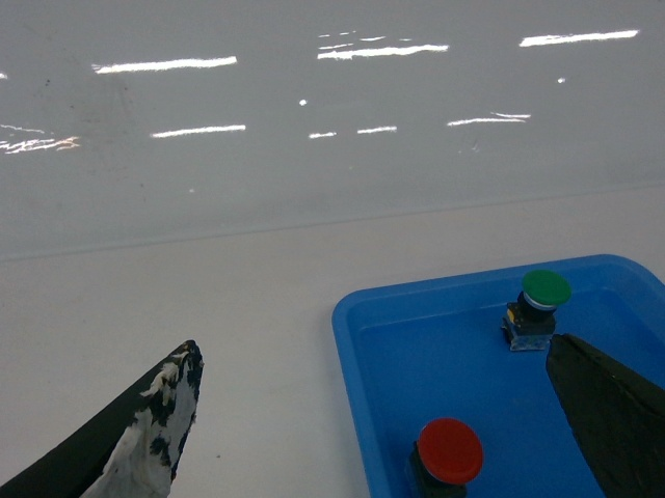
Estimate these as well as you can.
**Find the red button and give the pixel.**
column 450, row 451

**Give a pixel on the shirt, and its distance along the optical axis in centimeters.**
Not in the image

